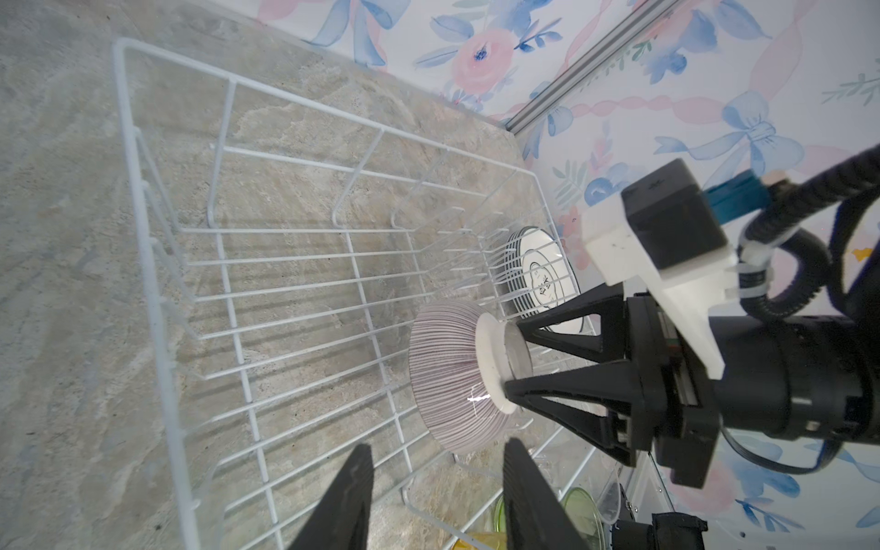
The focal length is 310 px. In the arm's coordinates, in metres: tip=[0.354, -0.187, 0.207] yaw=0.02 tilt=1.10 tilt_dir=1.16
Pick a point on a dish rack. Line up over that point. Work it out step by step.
Dish rack: pixel (291, 272)
Going straight down, the gripper lands at: (262, 457)
Gap right in the image ≈ -0.007 m (measured in the arm's xy plane; from this camera angle, the point appears right of the landing spot)
Gap up in the image ≈ 0.142 m
Image right, in the arm's axes = (cos(yaw), sin(yaw)) = (cos(0.02), sin(0.02)) = (1.000, 0.020)
Image up, in the arm's axes = (-sin(yaw), cos(yaw)) = (-0.020, 1.000)
Move = gap right × image right + gap up × image up = -0.007 × (1.000, 0.020) + 0.142 × (-0.020, 1.000) = (-0.010, 0.142) m
Target = tip + move = (0.354, -0.187) + (-0.010, 0.142) = (0.344, -0.045) m
Distance to move = √((-0.010)² + 0.142²) = 0.142 m
Already lined up (within 0.02 m)? 0.142 ≥ 0.02, so no
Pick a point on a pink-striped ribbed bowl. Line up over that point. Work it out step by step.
Pink-striped ribbed bowl: pixel (465, 422)
Going straight down, the gripper lands at: (262, 457)
Gap right in the image ≈ 0.088 m
Gap up in the image ≈ 0.017 m
Image right, in the arm's axes = (cos(yaw), sin(yaw)) = (cos(0.02), sin(0.02)) = (1.000, 0.020)
Image up, in the arm's axes = (-sin(yaw), cos(yaw)) = (-0.020, 1.000)
Move = gap right × image right + gap up × image up = 0.088 × (1.000, 0.020) + 0.017 × (-0.020, 1.000) = (0.088, 0.019) m
Target = tip + move = (0.354, -0.187) + (0.088, 0.019) = (0.442, -0.168) m
Distance to move = √(0.088² + 0.019²) = 0.090 m
Already lined up (within 0.02 m)? 0.090 ≥ 0.02, so no
